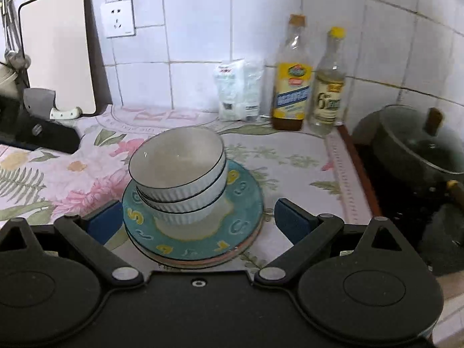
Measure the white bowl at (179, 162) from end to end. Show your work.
True size ≈ 11.1 cm
Edge pixels: (136, 184), (222, 142)
Size in pixels = √((222 - 136)² + (184 - 142)²) = 96 px
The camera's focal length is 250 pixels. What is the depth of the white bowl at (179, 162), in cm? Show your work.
Distance from the camera = focal length × true size / size in pixels = 250 × 11.1 / 96 = 28.9 cm
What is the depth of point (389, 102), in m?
0.501
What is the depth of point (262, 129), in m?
0.559
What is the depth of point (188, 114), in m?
0.627
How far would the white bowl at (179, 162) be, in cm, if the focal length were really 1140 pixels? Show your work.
Distance from the camera = focal length × true size / size in pixels = 1140 × 11.1 / 96 = 131.8 cm
